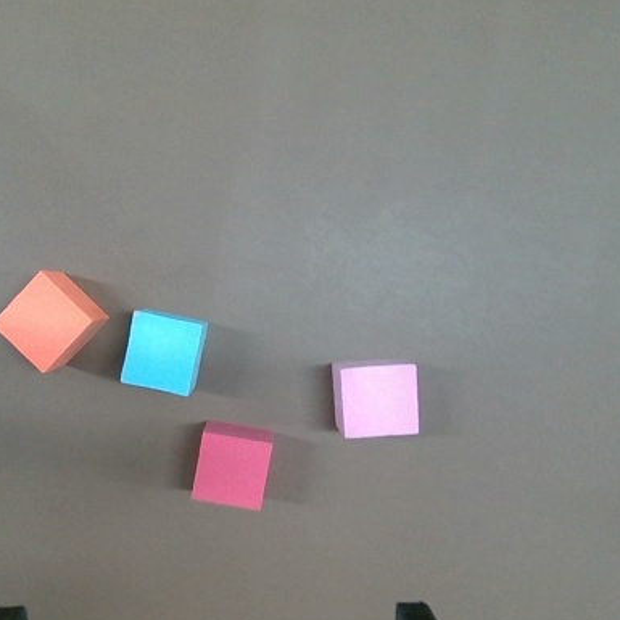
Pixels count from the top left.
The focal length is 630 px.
Question: What sign is the orange block located at 52,318's horizontal offset from centre if rightward counts as positive, negative or positive?
Answer: negative

Question: An arrow in the image starts at the orange block located at 52,318 and ends at the sky-blue block located at 166,343. Ignoring vertical movement, which way does it point, right or left?
Answer: right

Question: Reading the camera's view from left to right, is the gripper reached before the sky-blue block located at 166,343?
Answer: no

